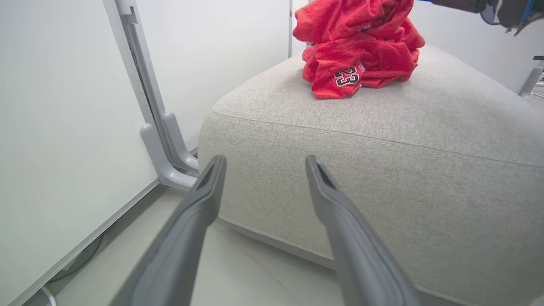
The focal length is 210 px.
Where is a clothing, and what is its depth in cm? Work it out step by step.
Location: (357, 46)
Edge pixels: (302, 55), (416, 29)
Apparent span = √((416 - 302)² + (55 - 29)²) = 117 px
Real span ≈ 17.1 cm
Depth = focal length × real span / apparent span = 210 × 17.1 / 117 = 30.7 cm
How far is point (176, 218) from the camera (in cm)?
7.0
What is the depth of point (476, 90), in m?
0.29
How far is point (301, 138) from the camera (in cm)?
28.4
